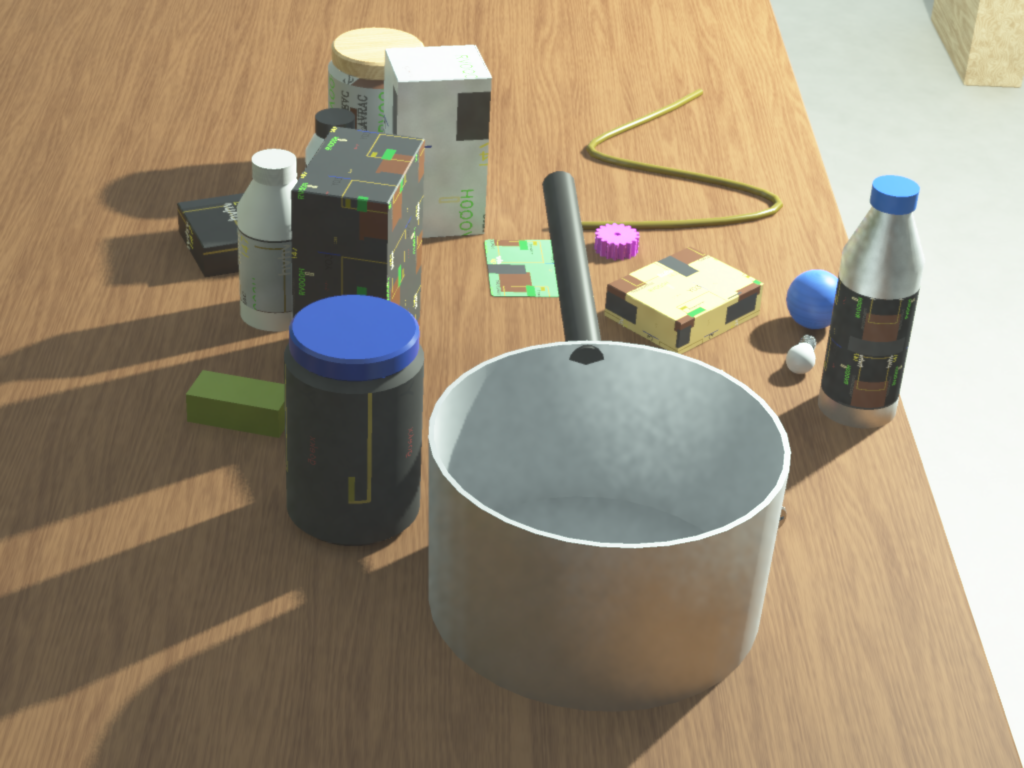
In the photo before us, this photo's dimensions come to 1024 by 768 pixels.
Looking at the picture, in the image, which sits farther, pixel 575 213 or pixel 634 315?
pixel 634 315

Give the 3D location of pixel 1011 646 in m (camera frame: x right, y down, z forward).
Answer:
(0.635, 0.334, 2.412)

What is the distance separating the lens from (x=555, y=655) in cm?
101.2

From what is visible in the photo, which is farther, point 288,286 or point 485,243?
point 485,243

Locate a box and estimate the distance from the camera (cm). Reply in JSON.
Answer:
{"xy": [449, 126], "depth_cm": 141.9}

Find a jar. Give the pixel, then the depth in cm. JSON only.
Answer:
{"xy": [353, 419], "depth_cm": 108.4}

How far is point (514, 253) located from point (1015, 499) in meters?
1.444

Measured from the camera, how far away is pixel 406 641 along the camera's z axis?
1071 millimetres

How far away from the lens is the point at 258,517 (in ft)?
3.806

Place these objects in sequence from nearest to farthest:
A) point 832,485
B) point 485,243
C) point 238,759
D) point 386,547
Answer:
point 238,759 → point 386,547 → point 832,485 → point 485,243

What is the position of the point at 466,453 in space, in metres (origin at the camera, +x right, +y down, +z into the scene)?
(-0.027, 0.041, 1.122)

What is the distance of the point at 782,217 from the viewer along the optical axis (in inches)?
60.08

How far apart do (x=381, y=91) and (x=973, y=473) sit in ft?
4.969

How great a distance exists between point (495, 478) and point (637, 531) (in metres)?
0.093

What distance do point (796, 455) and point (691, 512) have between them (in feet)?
0.375

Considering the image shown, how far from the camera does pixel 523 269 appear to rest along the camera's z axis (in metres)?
1.432

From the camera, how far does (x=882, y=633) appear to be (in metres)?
1.097

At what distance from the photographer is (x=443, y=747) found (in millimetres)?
1001

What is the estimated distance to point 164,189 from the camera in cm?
151.4
